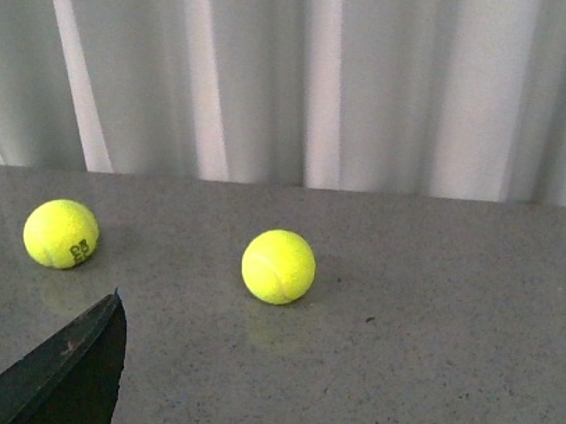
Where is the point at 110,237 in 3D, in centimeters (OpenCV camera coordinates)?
(-19.0, 2.7, 62.0)

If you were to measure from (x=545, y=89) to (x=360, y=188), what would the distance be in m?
0.245

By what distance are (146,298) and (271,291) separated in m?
0.125

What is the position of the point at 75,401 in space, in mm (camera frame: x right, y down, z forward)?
(-30, 28, 83)

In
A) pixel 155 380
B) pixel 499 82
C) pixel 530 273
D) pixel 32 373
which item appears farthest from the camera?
pixel 499 82

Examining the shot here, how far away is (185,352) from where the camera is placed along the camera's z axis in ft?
1.556

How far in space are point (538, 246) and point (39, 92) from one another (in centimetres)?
64.6

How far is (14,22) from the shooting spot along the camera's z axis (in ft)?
2.222

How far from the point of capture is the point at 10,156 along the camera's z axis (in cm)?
76.0

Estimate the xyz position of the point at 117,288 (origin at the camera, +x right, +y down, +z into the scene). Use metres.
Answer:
(-0.160, 0.074, 0.546)

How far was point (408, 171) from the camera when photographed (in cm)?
70.0

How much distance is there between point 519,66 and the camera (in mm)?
577

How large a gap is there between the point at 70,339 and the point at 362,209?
1.960 feet

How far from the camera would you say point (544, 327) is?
490 millimetres

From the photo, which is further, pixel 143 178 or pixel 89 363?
pixel 143 178

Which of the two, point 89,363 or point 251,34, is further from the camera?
point 251,34

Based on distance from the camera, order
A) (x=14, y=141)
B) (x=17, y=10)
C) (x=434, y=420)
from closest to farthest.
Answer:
(x=434, y=420)
(x=17, y=10)
(x=14, y=141)

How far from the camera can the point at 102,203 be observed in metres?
0.681

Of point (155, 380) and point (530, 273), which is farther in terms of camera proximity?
point (530, 273)

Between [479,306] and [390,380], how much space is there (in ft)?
0.426

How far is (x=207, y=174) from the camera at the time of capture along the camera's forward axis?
0.738 m

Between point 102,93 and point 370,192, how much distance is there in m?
0.355

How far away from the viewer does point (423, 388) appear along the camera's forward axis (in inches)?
17.17
